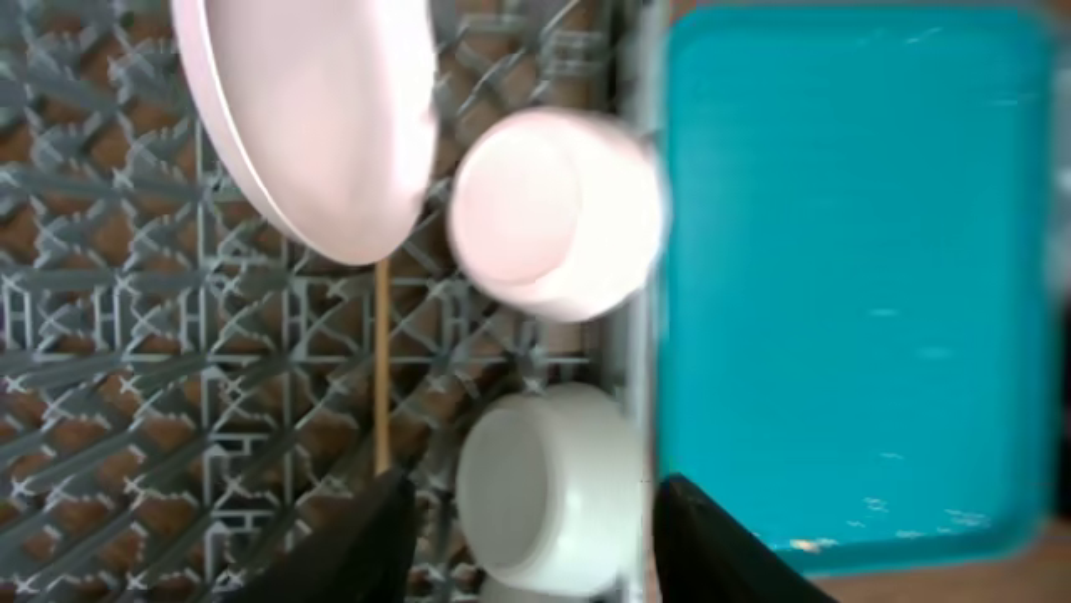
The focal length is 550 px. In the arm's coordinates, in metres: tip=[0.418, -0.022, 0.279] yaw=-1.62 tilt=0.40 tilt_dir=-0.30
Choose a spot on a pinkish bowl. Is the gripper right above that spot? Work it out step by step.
Pinkish bowl: at (544, 208)
Where the gripper would land: (494, 324)
Gap right in the image ≈ 0.022 m
Gap up in the image ≈ 0.067 m
Image right, in the arm's axes = (cos(yaw), sin(yaw)) = (cos(-1.62), sin(-1.62)) = (-0.049, -0.999)
Image up, in the arm's axes = (-sin(yaw), cos(yaw)) = (0.999, -0.049)
Move = gap right · image right + gap up · image up = 0.022 · (-0.049, -0.999) + 0.067 · (0.999, -0.049) = (0.066, -0.025) m
Goal = tip + move = (0.418, -0.022) + (0.066, -0.025) = (0.484, -0.047) m
Distance to move = √(0.066² + (-0.025)²) = 0.071 m
Lined up (within 0.02 m)? 0.071 ≥ 0.02, so no
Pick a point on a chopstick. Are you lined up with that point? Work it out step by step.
Chopstick: at (382, 359)
Where the gripper would land: (494, 324)
Gap right in the image ≈ -0.072 m
Gap up in the image ≈ -0.021 m
Image right, in the arm's axes = (cos(yaw), sin(yaw)) = (cos(-1.62), sin(-1.62)) = (-0.049, -0.999)
Image up, in the arm's axes = (-sin(yaw), cos(yaw)) = (0.999, -0.049)
Move = gap right · image right + gap up · image up = -0.072 · (-0.049, -0.999) + (-0.021) · (0.999, -0.049) = (-0.017, 0.073) m
Goal = tip + move = (0.418, -0.022) + (-0.017, 0.073) = (0.401, 0.051) m
Distance to move = √((-0.017)² + 0.073²) = 0.075 m
Lined up (within 0.02 m)? 0.075 ≥ 0.02, so no
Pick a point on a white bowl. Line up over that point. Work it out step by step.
White bowl: at (536, 488)
Where the gripper would land: (494, 324)
Gap right in the image ≈ 0.017 m
Gap up in the image ≈ -0.069 m
Image right, in the arm's axes = (cos(yaw), sin(yaw)) = (cos(-1.62), sin(-1.62)) = (-0.049, -0.999)
Image up, in the arm's axes = (-sin(yaw), cos(yaw)) = (0.999, -0.049)
Move = gap right · image right + gap up · image up = 0.017 · (-0.049, -0.999) + (-0.069) · (0.999, -0.049) = (-0.070, -0.014) m
Goal = tip + move = (0.418, -0.022) + (-0.070, -0.014) = (0.348, -0.036) m
Distance to move = √((-0.070)² + (-0.014)²) = 0.071 m
Lined up before the move (within 0.02 m)? 0.071 ≥ 0.02, so no
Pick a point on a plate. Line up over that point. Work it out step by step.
Plate: at (310, 118)
Where the gripper would land: (494, 324)
Gap right in the image ≈ -0.086 m
Gap up in the image ≈ 0.107 m
Image right, in the arm's axes = (cos(yaw), sin(yaw)) = (cos(-1.62), sin(-1.62)) = (-0.049, -0.999)
Image up, in the arm's axes = (-sin(yaw), cos(yaw)) = (0.999, -0.049)
Move = gap right · image right + gap up · image up = -0.086 · (-0.049, -0.999) + 0.107 · (0.999, -0.049) = (0.111, 0.081) m
Goal = tip + move = (0.418, -0.022) + (0.111, 0.081) = (0.529, 0.059) m
Distance to move = √(0.111² + 0.081²) = 0.137 m
Lined up before the move (within 0.02 m)? 0.137 ≥ 0.02, so no
